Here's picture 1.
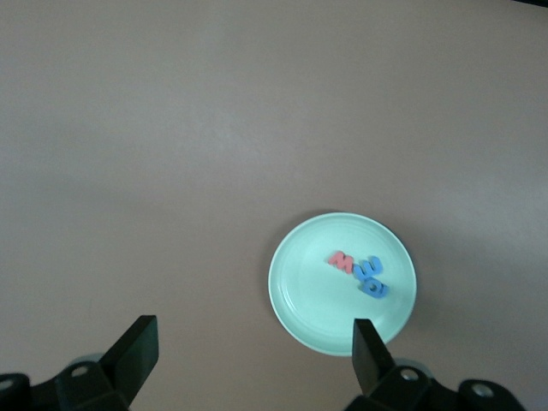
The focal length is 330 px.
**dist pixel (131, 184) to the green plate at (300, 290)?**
The distance separating pixel (131, 184) and the green plate at (300, 290) is roughly 302 mm.

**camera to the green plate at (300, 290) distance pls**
The green plate at (300, 290) lies at roughly 480 mm from the camera.

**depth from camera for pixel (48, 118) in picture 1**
The distance from the camera to pixel (48, 118) in picture 1 is 515 mm.

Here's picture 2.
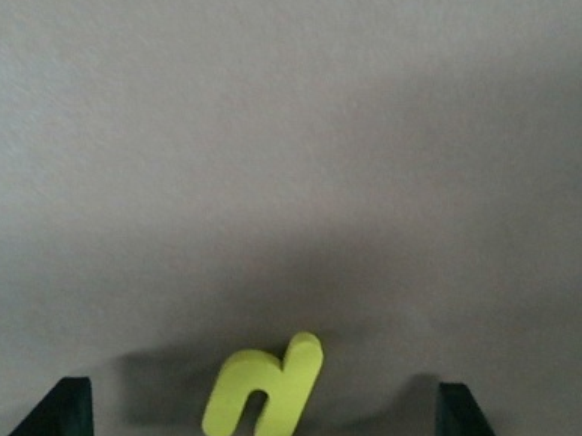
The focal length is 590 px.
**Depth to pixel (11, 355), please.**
The distance from the camera to pixel (11, 355) is 156 mm.

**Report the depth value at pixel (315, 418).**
Measured from the camera, pixel (315, 418) is 158 mm away.

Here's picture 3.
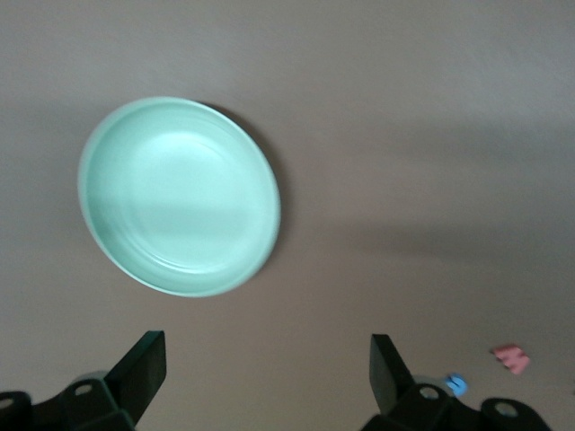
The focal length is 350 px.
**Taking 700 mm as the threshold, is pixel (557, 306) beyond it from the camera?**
No.

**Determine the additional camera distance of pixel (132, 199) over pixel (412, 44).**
The additional distance from the camera to pixel (132, 199), beyond pixel (412, 44), is 63 mm.

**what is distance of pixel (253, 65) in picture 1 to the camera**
Pixel (253, 65) in picture 1 is at a depth of 471 mm.

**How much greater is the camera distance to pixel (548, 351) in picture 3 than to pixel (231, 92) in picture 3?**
Pixel (548, 351) in picture 3 is farther from the camera than pixel (231, 92) in picture 3 by 53 mm.

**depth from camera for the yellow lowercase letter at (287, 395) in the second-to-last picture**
Seen from the camera, the yellow lowercase letter at (287, 395) in the second-to-last picture lies at a depth of 149 mm.

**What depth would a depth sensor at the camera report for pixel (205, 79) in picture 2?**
Looking through the camera, pixel (205, 79) in picture 2 is about 142 mm away.

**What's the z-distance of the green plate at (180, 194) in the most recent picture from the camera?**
The green plate at (180, 194) in the most recent picture has a depth from the camera of 357 mm.

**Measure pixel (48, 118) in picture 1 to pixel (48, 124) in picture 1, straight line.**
The distance of pixel (48, 118) in picture 1 from pixel (48, 124) in picture 1 is about 9 mm.

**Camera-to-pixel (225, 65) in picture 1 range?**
The distance from the camera to pixel (225, 65) in picture 1 is 476 mm.

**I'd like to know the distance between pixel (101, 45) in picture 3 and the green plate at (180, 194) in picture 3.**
The straight-line distance between pixel (101, 45) in picture 3 and the green plate at (180, 194) in picture 3 is 156 mm.

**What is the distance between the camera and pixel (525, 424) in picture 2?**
Pixel (525, 424) in picture 2 is at a depth of 157 mm.

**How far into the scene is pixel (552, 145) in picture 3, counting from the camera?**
The distance from the camera to pixel (552, 145) in picture 3 is 315 mm.

